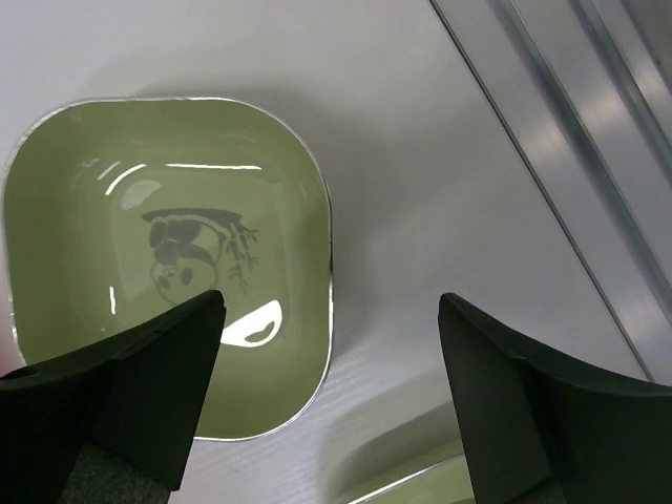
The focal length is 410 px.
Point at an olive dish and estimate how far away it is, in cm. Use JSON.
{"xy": [159, 209], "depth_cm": 20.2}
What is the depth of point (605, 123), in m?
0.189
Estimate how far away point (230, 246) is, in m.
0.200
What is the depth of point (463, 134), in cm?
18.5
